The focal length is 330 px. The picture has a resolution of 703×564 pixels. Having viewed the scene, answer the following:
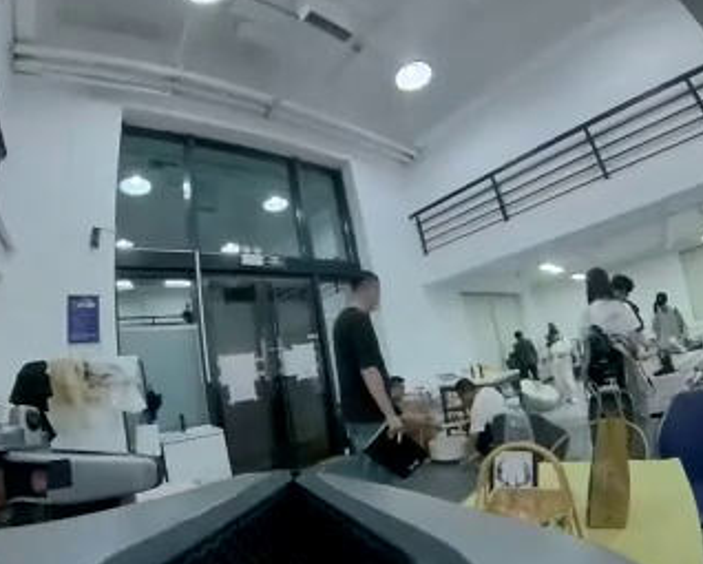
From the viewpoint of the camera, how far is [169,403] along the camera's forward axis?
9.502 ft

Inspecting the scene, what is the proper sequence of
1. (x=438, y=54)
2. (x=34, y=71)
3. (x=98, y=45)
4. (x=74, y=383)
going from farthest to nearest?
(x=438, y=54), (x=98, y=45), (x=34, y=71), (x=74, y=383)

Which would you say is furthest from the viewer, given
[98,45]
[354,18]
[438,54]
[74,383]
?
[438,54]

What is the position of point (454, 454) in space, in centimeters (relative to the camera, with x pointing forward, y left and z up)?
(339.3, -117.6, -187.0)

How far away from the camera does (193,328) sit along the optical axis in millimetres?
3294

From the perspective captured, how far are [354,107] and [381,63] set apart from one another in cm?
90.1

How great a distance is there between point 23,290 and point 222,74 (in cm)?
353.9

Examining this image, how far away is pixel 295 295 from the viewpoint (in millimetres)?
4228

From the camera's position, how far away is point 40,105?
242.6 cm

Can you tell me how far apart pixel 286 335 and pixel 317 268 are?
1.020 metres

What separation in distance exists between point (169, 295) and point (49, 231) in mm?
1358

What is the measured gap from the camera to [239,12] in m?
3.095

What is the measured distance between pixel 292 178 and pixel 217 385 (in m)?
3.116

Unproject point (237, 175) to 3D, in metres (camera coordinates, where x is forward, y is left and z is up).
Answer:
(4.256, 1.502, 1.455)

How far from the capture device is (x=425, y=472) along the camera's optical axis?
3144 millimetres

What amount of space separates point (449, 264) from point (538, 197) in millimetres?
1603

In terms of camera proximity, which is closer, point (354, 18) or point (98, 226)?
point (98, 226)

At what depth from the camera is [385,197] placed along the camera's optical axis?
5.519 m

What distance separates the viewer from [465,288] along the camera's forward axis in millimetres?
6414

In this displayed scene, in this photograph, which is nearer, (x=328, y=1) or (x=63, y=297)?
(x=63, y=297)

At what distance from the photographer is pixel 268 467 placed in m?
3.357

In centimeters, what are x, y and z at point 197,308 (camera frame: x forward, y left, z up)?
(335.9, 165.4, -27.6)

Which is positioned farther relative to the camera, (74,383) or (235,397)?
(235,397)
